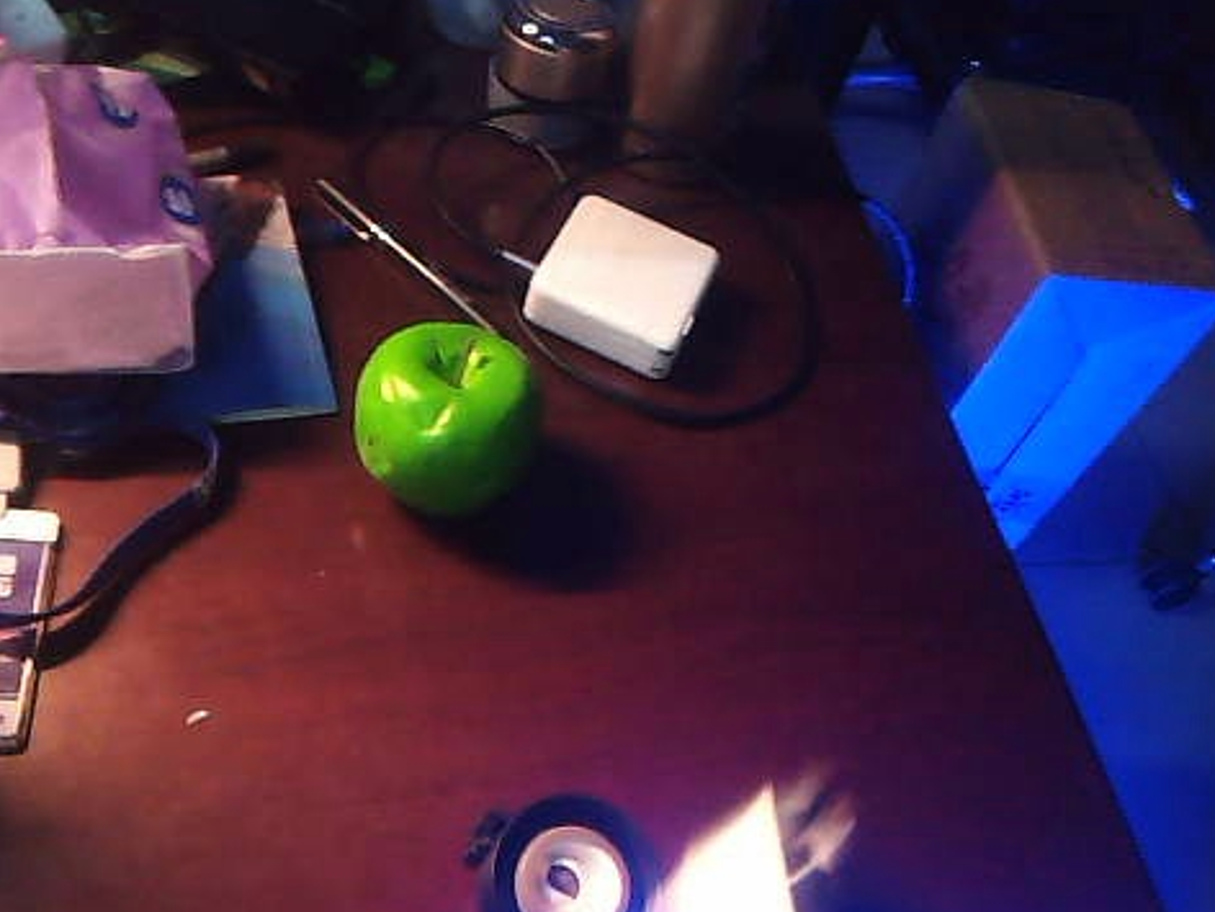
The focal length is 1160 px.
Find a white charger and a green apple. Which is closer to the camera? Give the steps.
White charger: at (619, 287), depth ≈ 57.4 cm
Green apple: at (446, 423), depth ≈ 46.6 cm
Comparison: 46.6 < 57.4
Answer: green apple
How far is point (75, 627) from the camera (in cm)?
46.7
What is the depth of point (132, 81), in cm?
53.0
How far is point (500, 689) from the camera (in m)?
0.480
